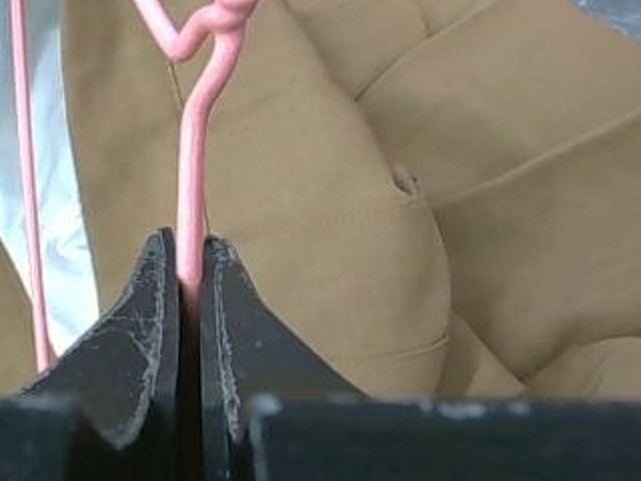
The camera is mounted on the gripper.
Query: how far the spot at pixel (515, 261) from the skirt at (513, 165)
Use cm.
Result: 4.5 centimetres
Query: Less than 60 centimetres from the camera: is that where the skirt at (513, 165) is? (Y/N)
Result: Y
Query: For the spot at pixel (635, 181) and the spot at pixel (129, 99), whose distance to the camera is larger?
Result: the spot at pixel (635, 181)
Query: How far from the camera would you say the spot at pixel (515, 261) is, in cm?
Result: 30.4 centimetres
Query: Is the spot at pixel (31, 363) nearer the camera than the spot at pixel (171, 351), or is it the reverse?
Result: the spot at pixel (171, 351)
